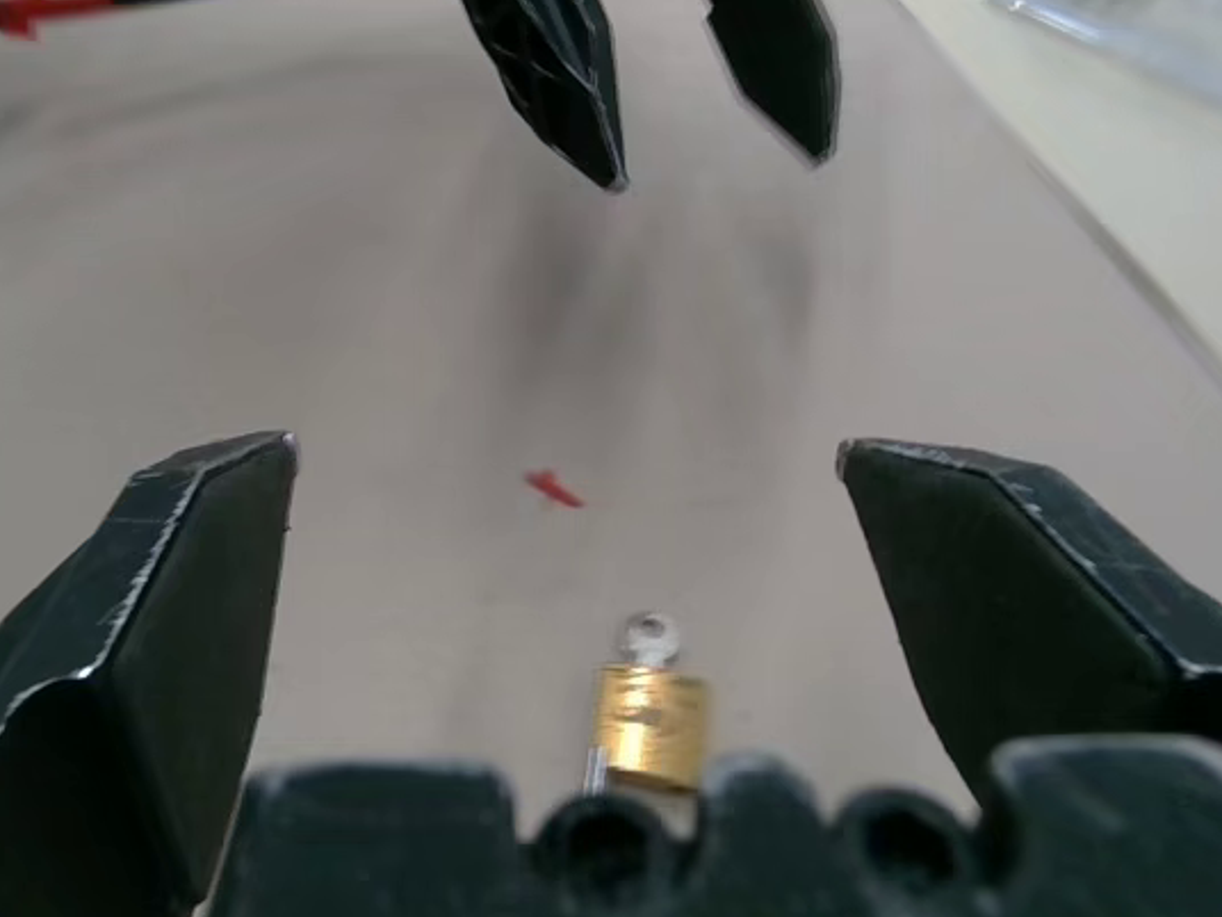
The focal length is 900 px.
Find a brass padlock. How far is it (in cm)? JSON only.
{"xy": [648, 735], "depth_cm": 17.9}
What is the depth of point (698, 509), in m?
0.22
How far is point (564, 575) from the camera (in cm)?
20.3
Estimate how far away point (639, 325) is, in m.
0.25
